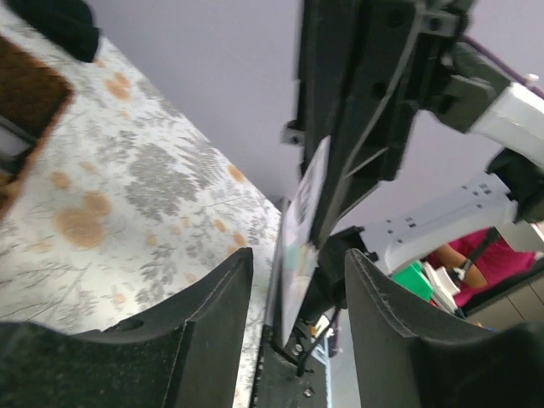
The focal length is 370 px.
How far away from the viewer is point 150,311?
0.281 feet

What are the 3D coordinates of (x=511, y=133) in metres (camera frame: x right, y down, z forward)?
(0.235, -0.069, 0.339)

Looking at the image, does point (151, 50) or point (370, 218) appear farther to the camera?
point (370, 218)

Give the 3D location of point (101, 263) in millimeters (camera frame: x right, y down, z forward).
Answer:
(-157, 55, 353)

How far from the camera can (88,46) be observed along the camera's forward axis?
1.684ft

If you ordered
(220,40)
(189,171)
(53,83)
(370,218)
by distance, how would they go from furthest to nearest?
(370,218) > (220,40) > (189,171) > (53,83)

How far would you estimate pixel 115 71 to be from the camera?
59.4 cm

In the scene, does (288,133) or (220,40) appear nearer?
(288,133)

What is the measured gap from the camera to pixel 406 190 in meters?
0.766

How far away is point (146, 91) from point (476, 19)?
0.580 metres

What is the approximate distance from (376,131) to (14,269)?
0.281 m

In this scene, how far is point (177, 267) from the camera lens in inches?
16.74

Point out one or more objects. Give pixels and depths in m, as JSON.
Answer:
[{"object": "pale card", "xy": [301, 213], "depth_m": 0.171}]

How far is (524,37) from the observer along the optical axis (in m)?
0.620

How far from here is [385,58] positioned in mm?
171

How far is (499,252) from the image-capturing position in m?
1.448

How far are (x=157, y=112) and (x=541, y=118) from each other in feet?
1.748

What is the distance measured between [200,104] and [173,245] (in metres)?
0.361
